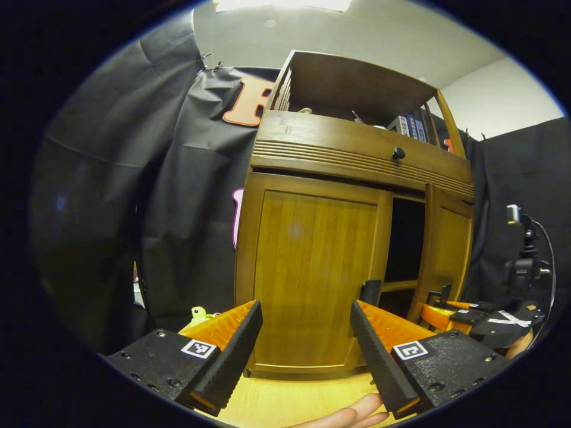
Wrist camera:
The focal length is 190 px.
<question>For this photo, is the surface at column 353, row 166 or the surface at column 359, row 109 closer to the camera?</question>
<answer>the surface at column 353, row 166</answer>
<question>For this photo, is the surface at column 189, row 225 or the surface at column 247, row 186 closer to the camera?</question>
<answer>the surface at column 247, row 186</answer>
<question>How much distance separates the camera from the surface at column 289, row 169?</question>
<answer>roughly 31.3 cm</answer>
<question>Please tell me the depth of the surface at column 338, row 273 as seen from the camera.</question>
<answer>roughly 30.0 cm</answer>
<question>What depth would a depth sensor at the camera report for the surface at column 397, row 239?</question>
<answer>roughly 31.9 cm</answer>
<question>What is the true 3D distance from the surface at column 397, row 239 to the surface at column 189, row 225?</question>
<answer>roughly 59.9 cm</answer>
